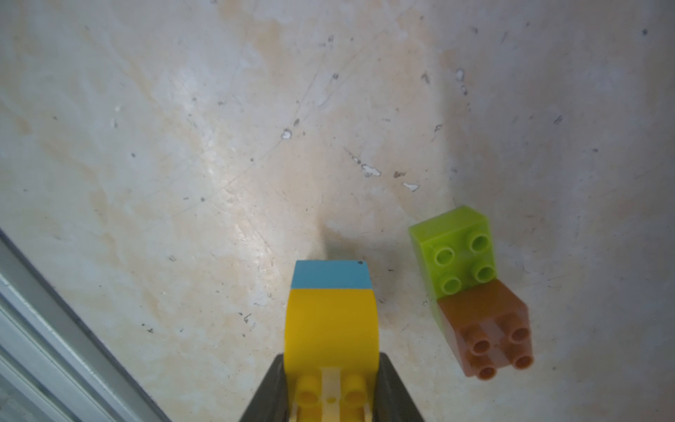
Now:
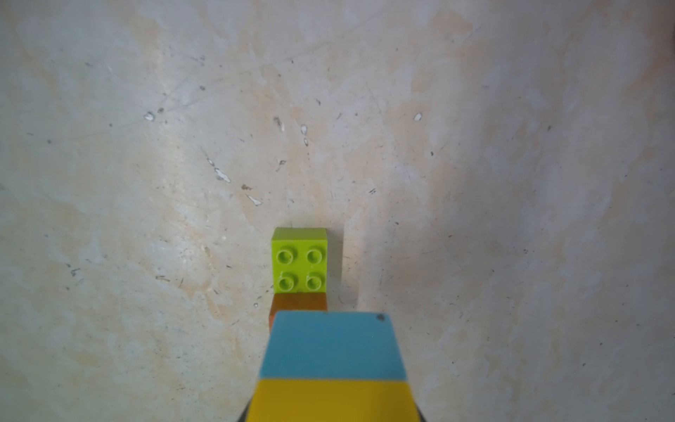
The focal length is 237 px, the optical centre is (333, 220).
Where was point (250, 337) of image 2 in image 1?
[423, 339]
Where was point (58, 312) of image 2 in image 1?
[239, 359]
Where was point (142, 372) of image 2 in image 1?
hidden
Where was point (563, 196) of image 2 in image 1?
out of view
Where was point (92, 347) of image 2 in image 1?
hidden
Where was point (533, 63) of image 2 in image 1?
out of view
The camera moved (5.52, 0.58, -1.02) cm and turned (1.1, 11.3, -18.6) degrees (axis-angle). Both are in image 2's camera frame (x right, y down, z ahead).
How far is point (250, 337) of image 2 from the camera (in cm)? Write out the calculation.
Match in image 1: (423, 339)
Lens distortion: small, but non-square pixels can throw off triangulation
Estimated depth ≈ 15.3 cm
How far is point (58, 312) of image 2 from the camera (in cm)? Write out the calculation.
Match in image 1: (239, 359)
Lens distortion: small, but non-square pixels can throw off triangulation
Estimated depth ≈ 14.3 cm
